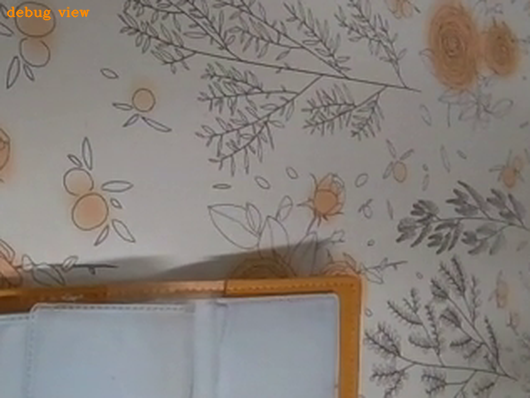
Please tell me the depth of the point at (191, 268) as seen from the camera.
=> 226 millimeters
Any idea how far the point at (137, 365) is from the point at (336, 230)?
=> 110 millimeters
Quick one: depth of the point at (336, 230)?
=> 273 millimeters
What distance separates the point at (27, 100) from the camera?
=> 192 millimeters
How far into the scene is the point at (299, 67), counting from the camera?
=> 264 millimeters
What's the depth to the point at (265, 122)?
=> 251 millimeters
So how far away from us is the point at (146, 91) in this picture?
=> 218 millimeters
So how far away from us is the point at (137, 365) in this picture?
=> 195 millimeters
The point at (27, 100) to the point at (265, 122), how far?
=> 93 millimeters
